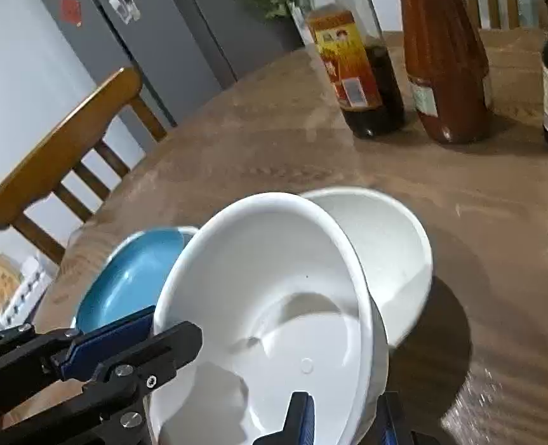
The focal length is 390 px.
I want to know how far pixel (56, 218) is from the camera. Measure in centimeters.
Around 172.4 cm.

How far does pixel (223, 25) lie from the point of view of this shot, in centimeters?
Around 128.7 cm.

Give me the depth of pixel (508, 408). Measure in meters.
Around 0.163 m.

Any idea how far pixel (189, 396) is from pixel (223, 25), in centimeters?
Around 138.7 cm.

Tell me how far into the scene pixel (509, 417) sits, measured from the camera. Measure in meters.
Around 0.159 m.

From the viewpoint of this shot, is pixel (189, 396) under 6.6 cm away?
Nope.

